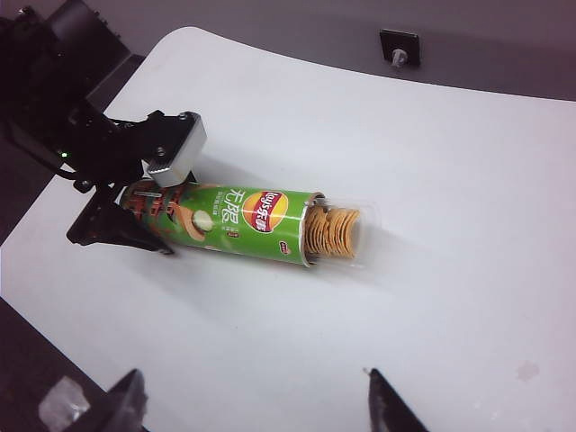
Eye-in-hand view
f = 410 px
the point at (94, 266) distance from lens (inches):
19.1
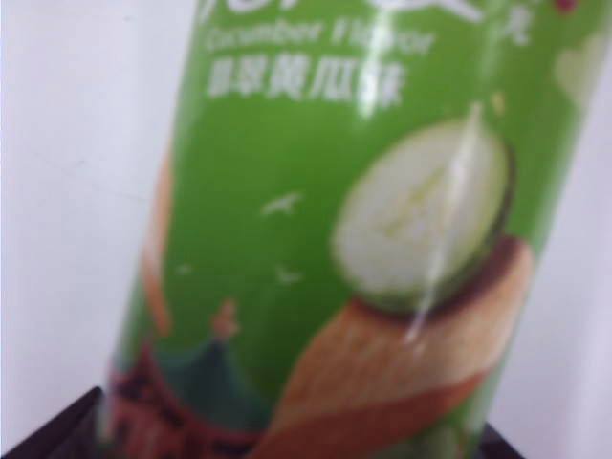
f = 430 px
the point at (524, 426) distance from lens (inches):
4.7
